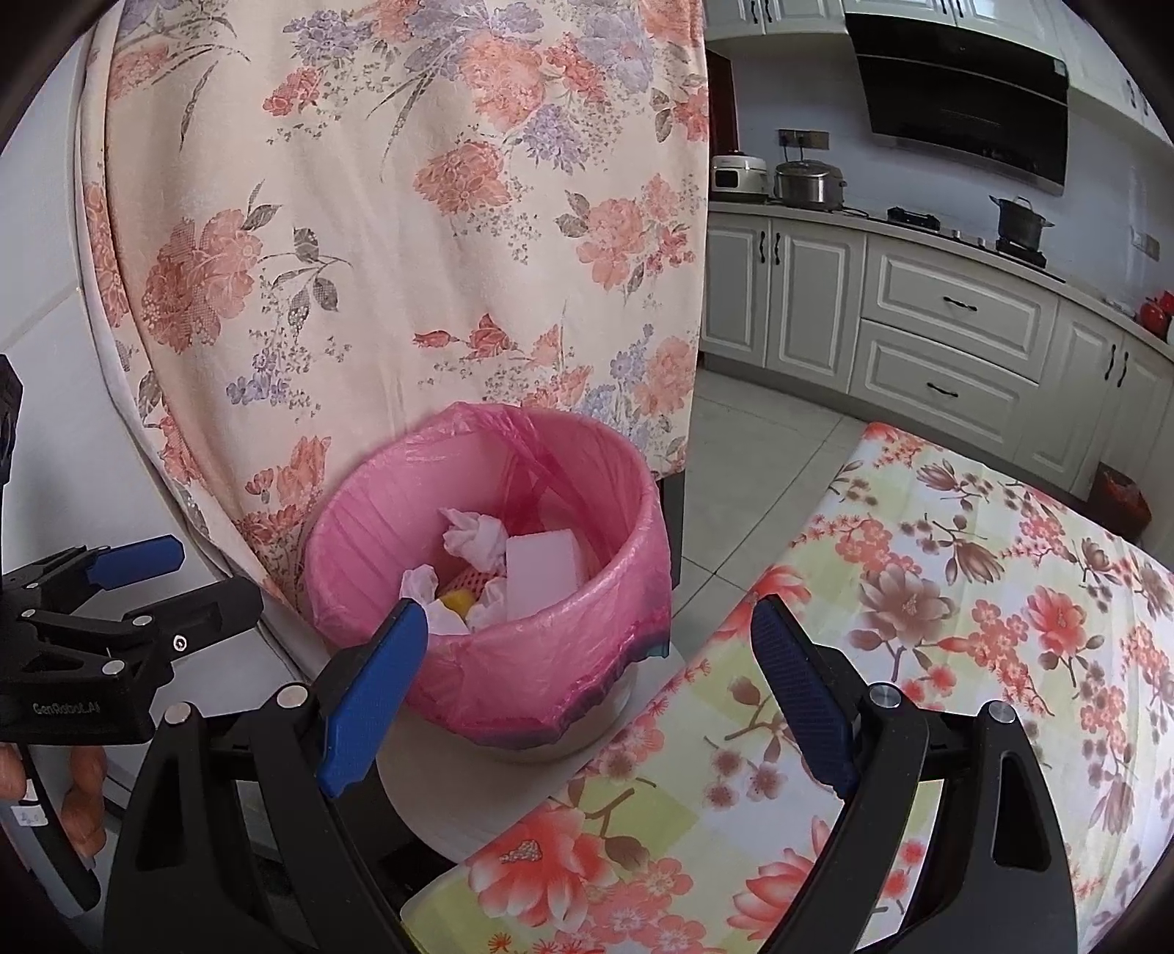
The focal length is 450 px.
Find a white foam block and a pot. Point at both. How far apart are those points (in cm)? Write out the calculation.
White foam block: pixel (544, 564), depth: about 32.3 cm
Pot: pixel (805, 183), depth: about 130.4 cm
Gap in the image plane: about 148.0 cm
Depth gap = 130.4 - 32.3 = 98.1 cm
Straight-line distance = sqrt(gap in the image plane^2 + depth gap^2) = sqrt(148.0^2 + 98.1^2) = 177.6 cm
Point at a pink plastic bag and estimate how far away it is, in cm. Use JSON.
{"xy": [511, 684], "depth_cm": 21.4}
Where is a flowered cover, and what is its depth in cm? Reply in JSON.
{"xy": [952, 577], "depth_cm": 26.4}
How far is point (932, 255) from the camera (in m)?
1.02
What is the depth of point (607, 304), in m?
0.50
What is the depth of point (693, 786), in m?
0.19
